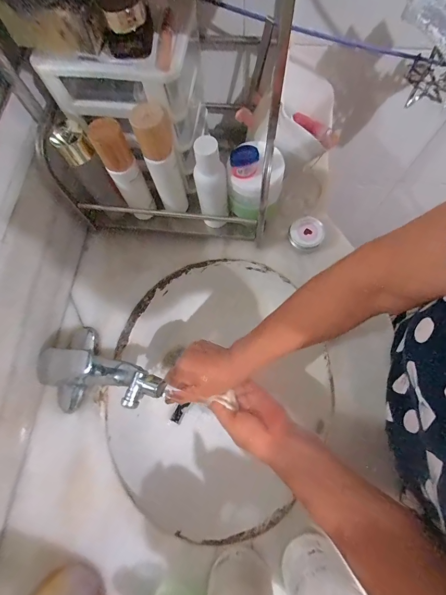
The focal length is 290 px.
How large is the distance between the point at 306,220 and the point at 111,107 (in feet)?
1.034

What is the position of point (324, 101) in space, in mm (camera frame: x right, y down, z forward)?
(154, -297, 442)

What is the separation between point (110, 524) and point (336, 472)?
314 mm

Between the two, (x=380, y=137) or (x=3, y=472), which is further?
(x=380, y=137)

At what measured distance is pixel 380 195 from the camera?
635mm

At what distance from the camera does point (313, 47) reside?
1.271ft

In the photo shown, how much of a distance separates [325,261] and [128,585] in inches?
21.13

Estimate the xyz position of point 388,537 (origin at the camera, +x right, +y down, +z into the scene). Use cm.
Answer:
(15.0, 21.7, 26.4)

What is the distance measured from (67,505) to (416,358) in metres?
0.473

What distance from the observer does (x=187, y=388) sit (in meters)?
0.411

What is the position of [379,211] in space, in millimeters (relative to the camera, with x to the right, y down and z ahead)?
(363, -199, 675)

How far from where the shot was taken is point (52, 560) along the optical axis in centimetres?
38.7

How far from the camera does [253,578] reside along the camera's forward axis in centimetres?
31.6

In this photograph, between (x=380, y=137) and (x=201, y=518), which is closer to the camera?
(x=201, y=518)

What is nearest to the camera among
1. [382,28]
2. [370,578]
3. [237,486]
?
[370,578]

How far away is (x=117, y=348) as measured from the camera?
1.580 feet

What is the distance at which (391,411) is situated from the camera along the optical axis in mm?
348

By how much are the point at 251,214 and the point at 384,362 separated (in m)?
0.292

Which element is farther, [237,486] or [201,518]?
[237,486]

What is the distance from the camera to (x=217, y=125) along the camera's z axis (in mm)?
521

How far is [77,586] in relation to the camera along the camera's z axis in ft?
1.220

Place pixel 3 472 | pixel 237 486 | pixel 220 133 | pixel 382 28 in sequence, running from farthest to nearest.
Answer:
1. pixel 220 133
2. pixel 237 486
3. pixel 3 472
4. pixel 382 28

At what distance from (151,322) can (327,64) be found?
1.629 feet
